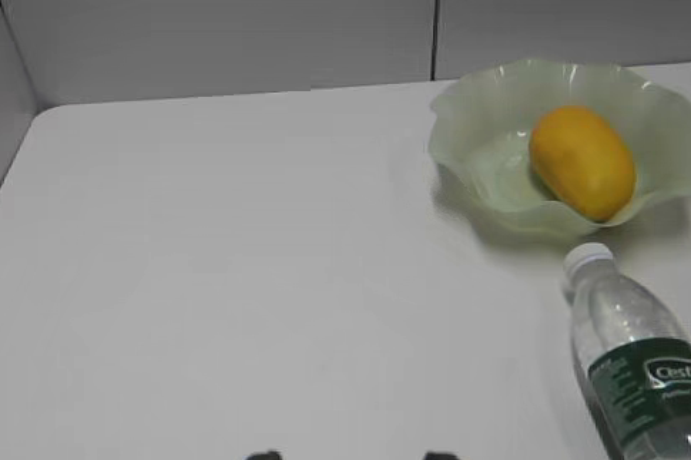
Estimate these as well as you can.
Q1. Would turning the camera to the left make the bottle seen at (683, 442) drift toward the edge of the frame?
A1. yes

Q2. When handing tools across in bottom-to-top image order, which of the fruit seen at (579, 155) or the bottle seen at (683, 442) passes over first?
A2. the bottle

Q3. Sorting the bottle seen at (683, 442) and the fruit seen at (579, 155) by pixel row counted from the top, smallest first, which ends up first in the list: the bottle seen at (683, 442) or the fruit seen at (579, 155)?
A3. the fruit

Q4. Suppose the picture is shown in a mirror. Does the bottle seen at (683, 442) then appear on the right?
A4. no

